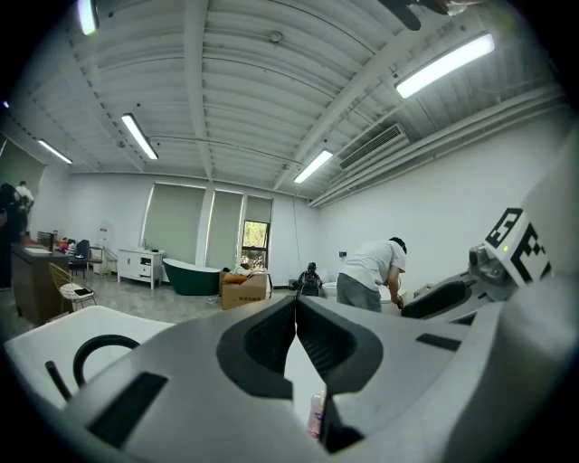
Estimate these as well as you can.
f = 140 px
the spot at <209, 298> depth from viewpoint - 7 feet.
depth reading for the spot at <327, 222> - 12 feet.
farther-by the spot at <250, 181> vs the spot at <418, 221> - 5 feet.
sensor-to-spot at <222, 304> distance - 6 feet.
the spot at <261, 222> z-depth - 12 feet.
